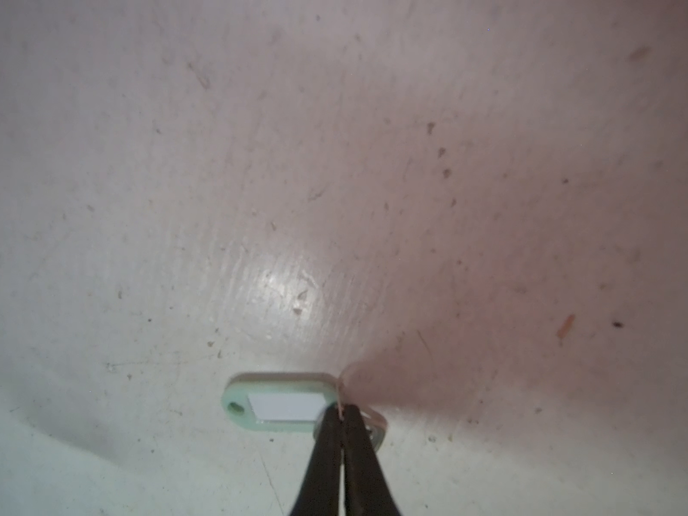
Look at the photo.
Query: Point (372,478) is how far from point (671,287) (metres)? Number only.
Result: 0.087
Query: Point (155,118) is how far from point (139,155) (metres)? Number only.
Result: 0.012
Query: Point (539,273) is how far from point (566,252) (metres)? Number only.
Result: 0.008
